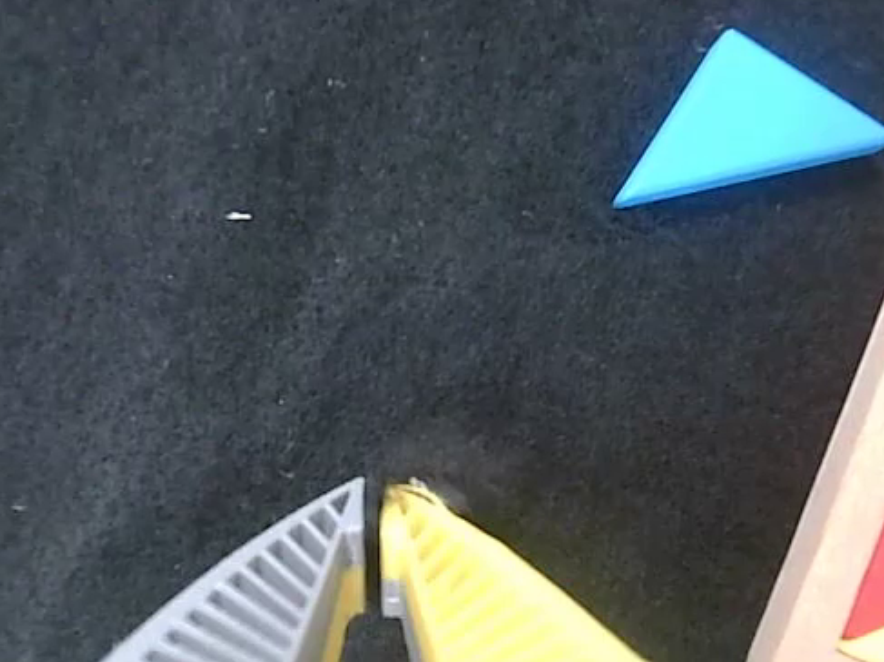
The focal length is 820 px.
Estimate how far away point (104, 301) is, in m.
0.15
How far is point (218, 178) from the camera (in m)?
0.15
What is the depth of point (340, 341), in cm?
14.6
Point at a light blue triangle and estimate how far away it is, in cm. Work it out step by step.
Position in the image: (754, 122)
Endpoints: (724, 32), (756, 181)
Size in the image = √((756 - 724)² + (181 - 32)²) = 152 px
Physical size ≈ 2.5 cm
Distance from the camera = focal length × physical size / size in the image = 820 × 2.5 / 152 = 13.5 cm
